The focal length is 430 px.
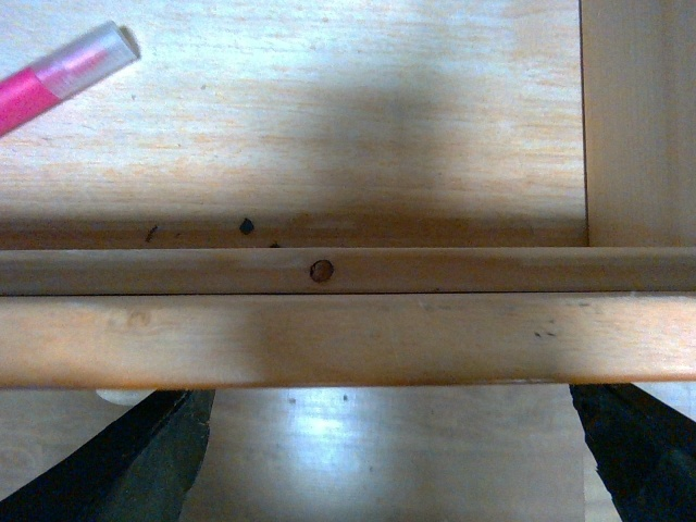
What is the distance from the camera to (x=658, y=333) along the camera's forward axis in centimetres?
7.0

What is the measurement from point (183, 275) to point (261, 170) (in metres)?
0.110

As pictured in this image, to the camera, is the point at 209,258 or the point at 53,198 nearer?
the point at 209,258

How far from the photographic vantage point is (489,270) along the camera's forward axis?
0.253ft

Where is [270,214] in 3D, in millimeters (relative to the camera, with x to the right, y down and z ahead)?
(-32, -21, 177)

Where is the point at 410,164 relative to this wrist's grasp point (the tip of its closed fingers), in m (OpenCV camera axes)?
(0.018, -0.065, 0.082)

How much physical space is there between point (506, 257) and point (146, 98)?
166mm

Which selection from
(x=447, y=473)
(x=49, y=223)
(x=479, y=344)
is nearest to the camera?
(x=479, y=344)

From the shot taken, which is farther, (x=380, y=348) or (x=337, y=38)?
(x=337, y=38)

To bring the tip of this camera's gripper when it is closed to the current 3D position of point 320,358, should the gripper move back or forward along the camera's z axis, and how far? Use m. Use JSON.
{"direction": "back", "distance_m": 0.030}

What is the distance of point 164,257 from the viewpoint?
0.079 m

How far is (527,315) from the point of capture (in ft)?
0.230

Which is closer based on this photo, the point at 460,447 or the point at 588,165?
the point at 588,165

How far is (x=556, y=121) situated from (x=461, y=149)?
0.143 feet

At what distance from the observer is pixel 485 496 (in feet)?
1.480

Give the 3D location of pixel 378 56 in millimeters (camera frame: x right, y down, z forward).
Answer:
(13, -90, 185)

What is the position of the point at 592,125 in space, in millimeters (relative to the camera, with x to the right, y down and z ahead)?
(103, -60, 181)

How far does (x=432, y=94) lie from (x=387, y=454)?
380 millimetres

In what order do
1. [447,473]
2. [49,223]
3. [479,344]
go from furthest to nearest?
[447,473], [49,223], [479,344]

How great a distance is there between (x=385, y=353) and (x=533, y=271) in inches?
1.22

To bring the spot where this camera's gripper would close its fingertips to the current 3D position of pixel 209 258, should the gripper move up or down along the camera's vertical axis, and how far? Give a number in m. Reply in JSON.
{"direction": "up", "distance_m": 0.024}

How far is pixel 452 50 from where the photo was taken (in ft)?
0.612

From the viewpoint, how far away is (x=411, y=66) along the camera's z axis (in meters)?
0.185

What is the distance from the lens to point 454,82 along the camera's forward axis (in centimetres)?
18.6

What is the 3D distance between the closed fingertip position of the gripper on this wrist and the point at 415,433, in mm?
389

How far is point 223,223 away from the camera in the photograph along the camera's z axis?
6.90 inches

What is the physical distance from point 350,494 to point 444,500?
0.098m
